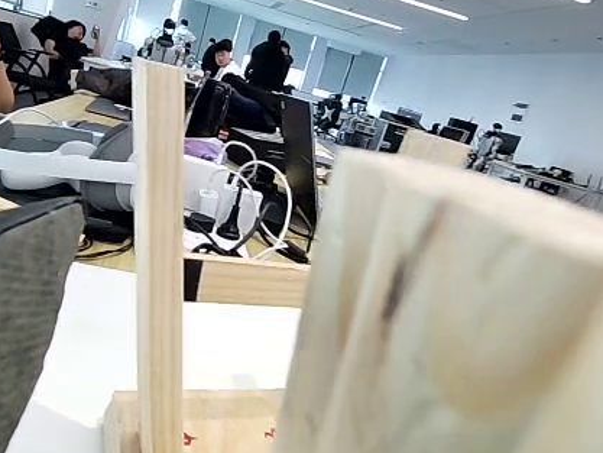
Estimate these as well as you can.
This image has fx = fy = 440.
How far away does the spot at (233, 203) sit from the point where this was shot?

~603 mm

Which sits in front relative to the camera, the spot at (152, 177) or the spot at (86, 401)?

The spot at (152, 177)

does the camera sit more than 100 mm from the spot at (104, 437)
Write 1 for yes and 0 for no.

1

what depth is the spot at (310, 314) at

~70 mm

Work out how far the spot at (125, 248) is from the camera's viewpoint.

~526 mm

Measure the spot at (331, 188) to the spot at (104, 437), straight line.

~252 mm

